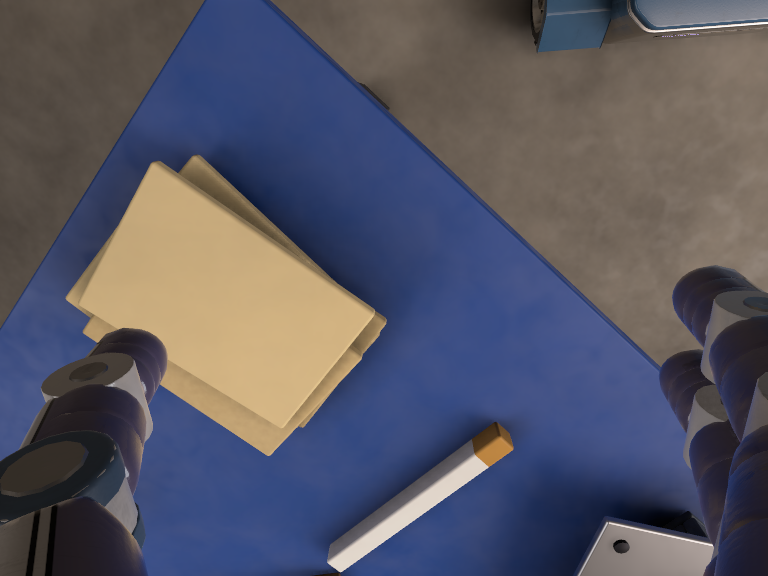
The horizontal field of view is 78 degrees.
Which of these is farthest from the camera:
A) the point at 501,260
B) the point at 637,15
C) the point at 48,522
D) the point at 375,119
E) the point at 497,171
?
the point at 497,171

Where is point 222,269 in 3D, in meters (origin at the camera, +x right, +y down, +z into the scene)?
(-0.088, -0.010, 0.260)

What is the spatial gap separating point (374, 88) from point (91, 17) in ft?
1.897

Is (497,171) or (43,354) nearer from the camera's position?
(43,354)

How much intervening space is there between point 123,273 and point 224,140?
95mm

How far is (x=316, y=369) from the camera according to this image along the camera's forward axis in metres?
0.280

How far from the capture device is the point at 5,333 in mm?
339

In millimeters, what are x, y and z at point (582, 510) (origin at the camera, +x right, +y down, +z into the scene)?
(153, 172, 369)

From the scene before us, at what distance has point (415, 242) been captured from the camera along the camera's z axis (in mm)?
298

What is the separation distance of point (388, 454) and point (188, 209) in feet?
0.740

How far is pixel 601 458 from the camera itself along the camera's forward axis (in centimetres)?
35.0

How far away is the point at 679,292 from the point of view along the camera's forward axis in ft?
0.377

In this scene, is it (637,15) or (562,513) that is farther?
(637,15)

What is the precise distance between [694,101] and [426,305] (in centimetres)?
94.5

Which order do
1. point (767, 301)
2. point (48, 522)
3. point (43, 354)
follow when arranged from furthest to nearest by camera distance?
1. point (43, 354)
2. point (767, 301)
3. point (48, 522)

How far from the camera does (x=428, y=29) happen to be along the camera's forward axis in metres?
0.927

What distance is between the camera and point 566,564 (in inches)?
15.38

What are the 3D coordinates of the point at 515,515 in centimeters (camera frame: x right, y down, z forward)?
(10.3, 17.8, 37.5)

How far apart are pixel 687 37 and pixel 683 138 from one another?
217 millimetres

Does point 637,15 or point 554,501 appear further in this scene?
point 637,15

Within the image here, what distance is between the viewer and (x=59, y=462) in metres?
0.077

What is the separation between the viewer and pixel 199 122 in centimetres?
27.9

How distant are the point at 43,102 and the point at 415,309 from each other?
110.0 cm
